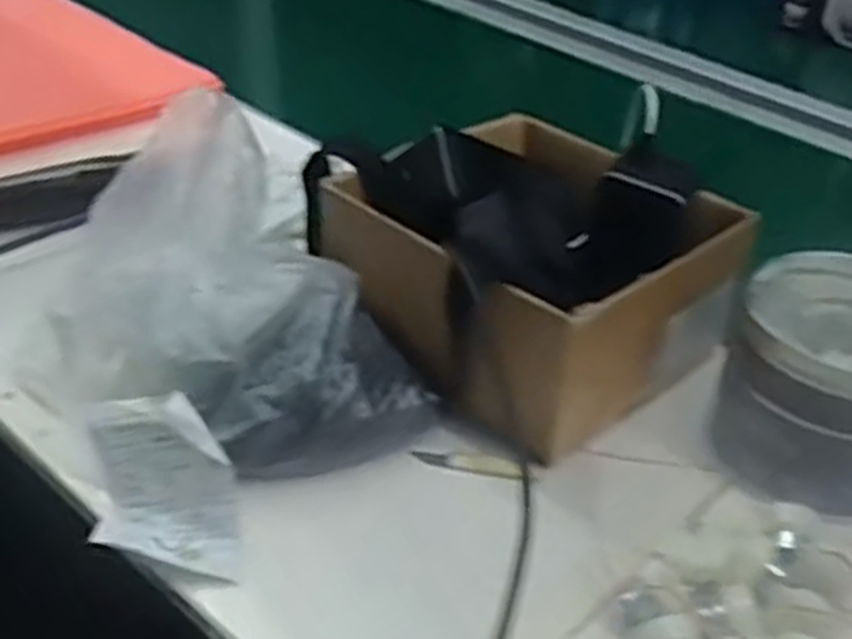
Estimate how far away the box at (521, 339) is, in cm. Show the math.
Edge pixels: (319, 180), (714, 348)
Physical size: about 27.7 cm
Apparent size = sqrt((714 - 319)^2 + (348 - 180)^2) = 429 px
Focal length: about 980 px
Distance = focal length * physical size / apparent size = 980 * 27.7 / 429 = 63.3 cm
